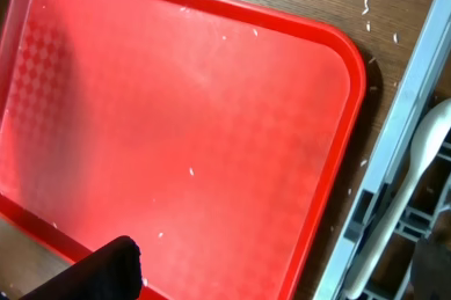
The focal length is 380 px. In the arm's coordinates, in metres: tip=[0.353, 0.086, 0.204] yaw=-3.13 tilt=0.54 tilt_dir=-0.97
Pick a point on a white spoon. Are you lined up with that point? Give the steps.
White spoon: pixel (434, 126)
Going straight down, the gripper lands at: (360, 167)
Error right in the image ≈ 0.049 m
Error up in the image ≈ 0.032 m
Image right, in the arm's axes = (cos(yaw), sin(yaw)) = (cos(-3.13), sin(-3.13)) = (-1.000, -0.012)
Image up, in the arm's axes = (-sin(yaw), cos(yaw)) = (0.012, -1.000)
Move = error right × image right + error up × image up = 0.049 × (-1.000, -0.012) + 0.032 × (0.012, -1.000) = (-0.049, -0.033) m
New position = tip + move = (0.353, 0.086) + (-0.049, -0.033) = (0.304, 0.053) m
Distance to move = √((-0.049)² + (-0.033)²) = 0.059 m
Lined up (within 0.02 m)? 0.059 ≥ 0.02, so no
